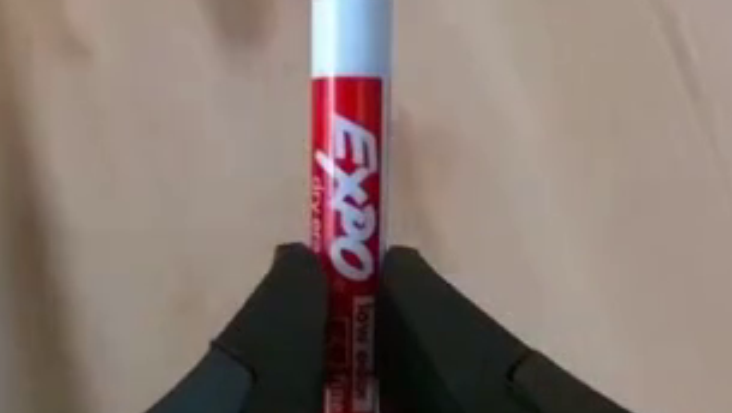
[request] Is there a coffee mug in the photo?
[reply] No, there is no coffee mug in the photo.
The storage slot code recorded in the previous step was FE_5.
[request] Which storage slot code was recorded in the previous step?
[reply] FE_5
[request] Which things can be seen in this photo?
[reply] A red and white Expo marker, two dark gripper fingers and a light tan surface are in view.
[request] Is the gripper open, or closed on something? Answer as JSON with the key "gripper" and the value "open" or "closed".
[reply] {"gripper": "closed"}
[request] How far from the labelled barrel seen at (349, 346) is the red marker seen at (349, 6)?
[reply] 1.6 inches
